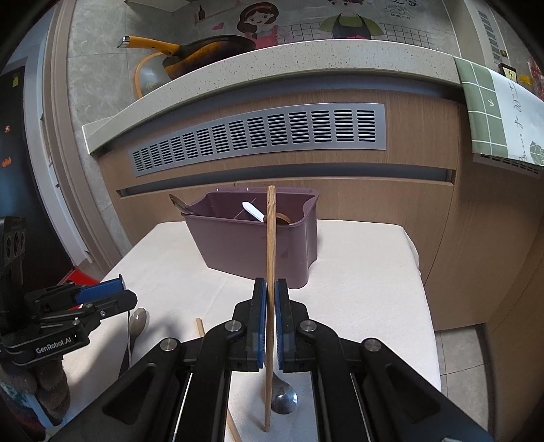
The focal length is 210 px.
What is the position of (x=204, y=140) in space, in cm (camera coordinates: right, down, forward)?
(-13.2, -18.0, 37.8)

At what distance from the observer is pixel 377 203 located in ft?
1.148

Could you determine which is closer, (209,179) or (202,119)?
(202,119)

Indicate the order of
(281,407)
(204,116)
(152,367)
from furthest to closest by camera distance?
(204,116), (281,407), (152,367)

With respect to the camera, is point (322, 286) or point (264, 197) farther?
point (264, 197)

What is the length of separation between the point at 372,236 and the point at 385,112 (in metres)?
0.216

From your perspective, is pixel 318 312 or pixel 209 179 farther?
pixel 209 179

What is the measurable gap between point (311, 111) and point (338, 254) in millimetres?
237

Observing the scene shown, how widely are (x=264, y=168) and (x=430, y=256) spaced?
0.407 meters

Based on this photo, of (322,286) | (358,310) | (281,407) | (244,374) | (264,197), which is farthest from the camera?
(264,197)

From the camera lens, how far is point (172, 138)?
39.2cm

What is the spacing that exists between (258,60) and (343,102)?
0.152 m

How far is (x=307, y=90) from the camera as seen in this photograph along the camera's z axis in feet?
0.924

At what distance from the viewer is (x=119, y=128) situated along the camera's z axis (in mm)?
379

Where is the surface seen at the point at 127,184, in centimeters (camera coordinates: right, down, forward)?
(-42.6, -13.8, 50.8)

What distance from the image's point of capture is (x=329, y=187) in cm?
36.6

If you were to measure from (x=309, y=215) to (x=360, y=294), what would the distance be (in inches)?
4.83

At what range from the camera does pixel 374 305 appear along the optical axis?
22.5 cm

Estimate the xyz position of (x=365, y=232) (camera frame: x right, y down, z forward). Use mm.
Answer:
(171, 4, 351)

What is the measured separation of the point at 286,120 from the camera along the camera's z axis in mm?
318

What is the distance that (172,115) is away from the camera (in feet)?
1.194

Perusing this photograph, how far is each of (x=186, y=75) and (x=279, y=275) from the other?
382 millimetres

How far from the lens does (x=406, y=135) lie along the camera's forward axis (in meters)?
0.269
